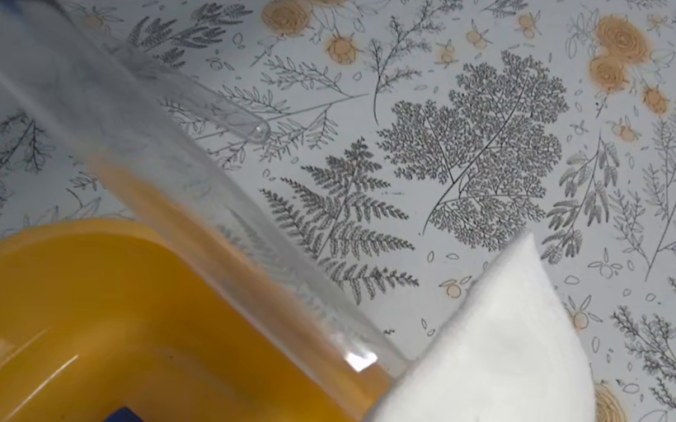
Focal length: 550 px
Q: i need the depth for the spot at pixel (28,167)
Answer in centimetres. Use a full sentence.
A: Seen from the camera, the spot at pixel (28,167) lies at a depth of 29.7 cm.
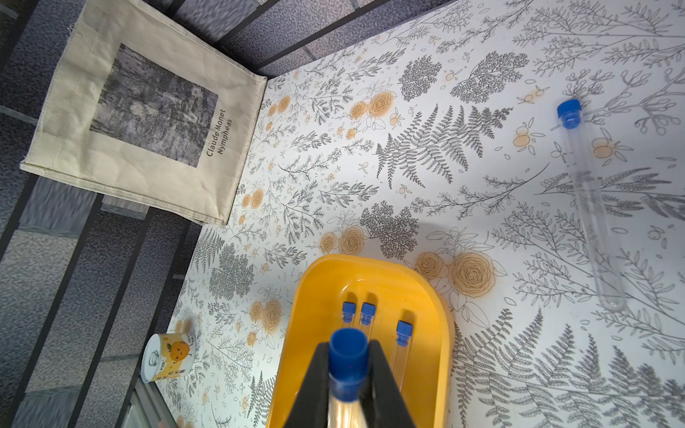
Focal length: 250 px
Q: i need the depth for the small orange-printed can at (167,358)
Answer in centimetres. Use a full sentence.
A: Seen from the camera, the small orange-printed can at (167,358) lies at a depth of 44.1 cm.
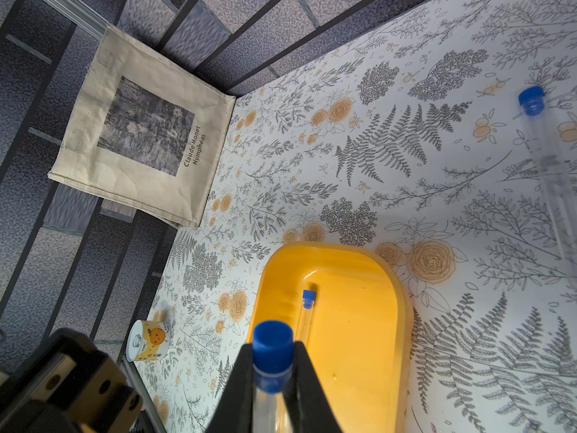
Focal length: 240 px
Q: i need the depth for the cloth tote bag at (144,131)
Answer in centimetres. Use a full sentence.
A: Seen from the camera, the cloth tote bag at (144,131) lies at a depth of 52.9 cm.
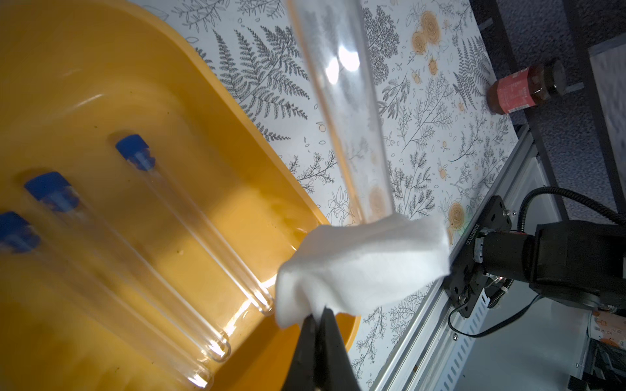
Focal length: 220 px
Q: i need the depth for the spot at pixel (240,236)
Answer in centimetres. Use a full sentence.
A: Seen from the camera, the spot at pixel (240,236) lies at a depth of 18.2 cm.
